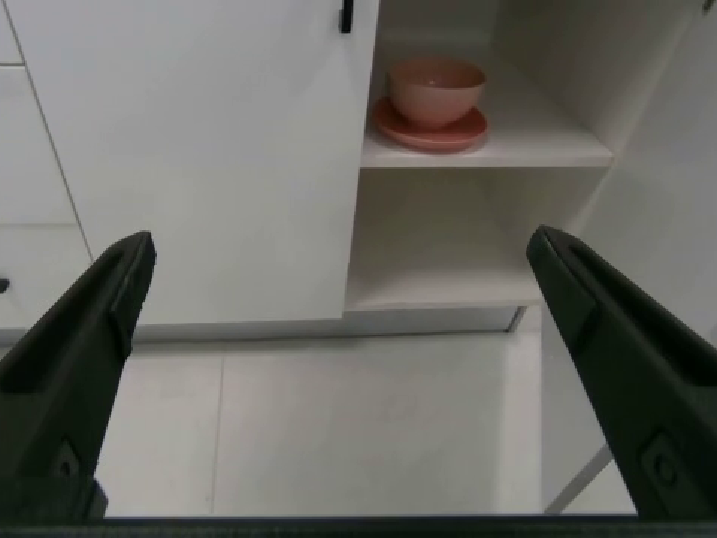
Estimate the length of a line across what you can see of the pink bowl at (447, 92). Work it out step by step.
Physical span: about 12.8 cm
Opposite edges: (389, 92), (481, 92)
Span in the image = 481 - 389 = 92 px
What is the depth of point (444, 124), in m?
0.720
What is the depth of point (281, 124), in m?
0.614
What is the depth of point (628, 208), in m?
0.690
